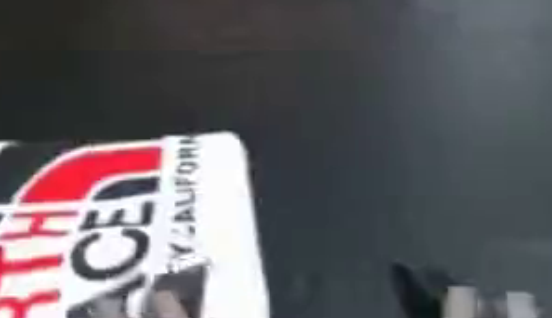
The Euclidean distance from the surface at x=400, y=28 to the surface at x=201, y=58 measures 0.16 metres.
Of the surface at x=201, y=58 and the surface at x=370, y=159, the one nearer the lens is the surface at x=370, y=159.
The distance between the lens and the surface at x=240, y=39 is 0.49 metres.
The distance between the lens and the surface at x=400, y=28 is 0.48 metres.
